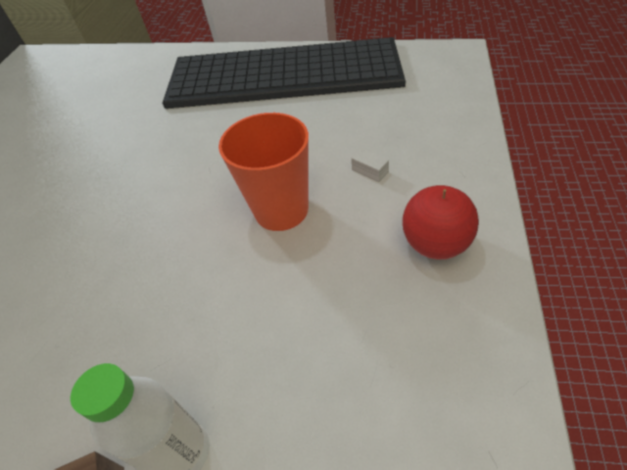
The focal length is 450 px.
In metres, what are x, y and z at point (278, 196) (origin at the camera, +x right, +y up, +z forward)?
(-0.034, 0.039, 0.457)

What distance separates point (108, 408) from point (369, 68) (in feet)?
1.889

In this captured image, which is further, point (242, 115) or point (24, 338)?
point (242, 115)

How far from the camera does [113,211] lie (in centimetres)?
56.0

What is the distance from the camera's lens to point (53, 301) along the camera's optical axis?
48.4 centimetres

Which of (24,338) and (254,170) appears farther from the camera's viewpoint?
(24,338)

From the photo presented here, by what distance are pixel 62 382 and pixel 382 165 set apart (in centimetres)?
38.8

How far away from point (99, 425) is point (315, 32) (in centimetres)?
190.3

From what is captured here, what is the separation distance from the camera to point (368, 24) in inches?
94.03

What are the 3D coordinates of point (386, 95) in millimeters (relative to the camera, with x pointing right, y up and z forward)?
(107, 204, 654)

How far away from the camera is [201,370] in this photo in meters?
0.414

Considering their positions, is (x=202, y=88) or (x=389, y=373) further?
(x=202, y=88)

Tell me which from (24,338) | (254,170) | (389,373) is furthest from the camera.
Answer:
(24,338)

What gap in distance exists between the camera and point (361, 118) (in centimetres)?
62.4

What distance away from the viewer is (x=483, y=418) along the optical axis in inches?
13.99

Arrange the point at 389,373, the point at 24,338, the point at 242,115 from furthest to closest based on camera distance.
the point at 242,115
the point at 24,338
the point at 389,373

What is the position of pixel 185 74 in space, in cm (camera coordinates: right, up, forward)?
(-19.7, 24.8, 71.7)

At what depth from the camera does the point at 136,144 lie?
64.1cm

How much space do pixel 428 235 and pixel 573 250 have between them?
1155mm

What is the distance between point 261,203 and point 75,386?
0.804ft

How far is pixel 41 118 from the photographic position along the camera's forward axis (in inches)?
27.80

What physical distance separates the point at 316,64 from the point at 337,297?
0.410 m

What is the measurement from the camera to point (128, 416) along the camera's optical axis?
0.903ft
